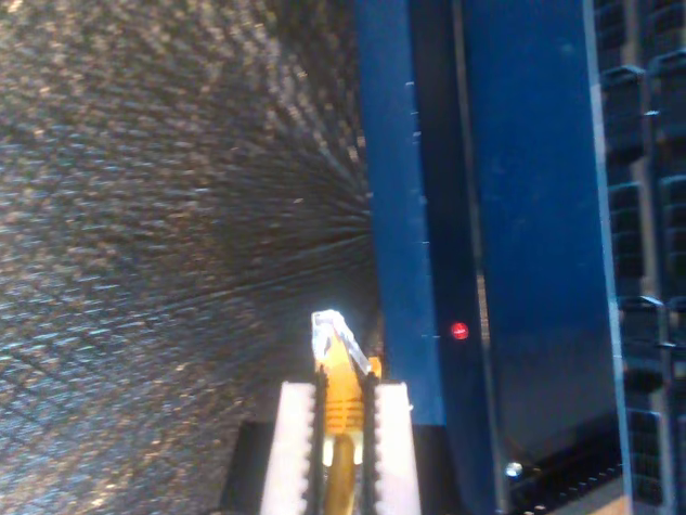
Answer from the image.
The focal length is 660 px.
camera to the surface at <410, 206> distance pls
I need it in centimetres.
Somewhere near 44.3 centimetres.
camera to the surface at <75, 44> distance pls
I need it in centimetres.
Somewhere near 27.4 centimetres.
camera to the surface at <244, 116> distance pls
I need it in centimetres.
Somewhere near 32.2 centimetres.
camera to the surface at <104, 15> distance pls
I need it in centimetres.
Somewhere near 28.1 centimetres.
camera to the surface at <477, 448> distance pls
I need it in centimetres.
Somewhere near 43.3 centimetres.
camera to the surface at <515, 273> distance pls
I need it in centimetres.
Somewhere near 48.0 centimetres.
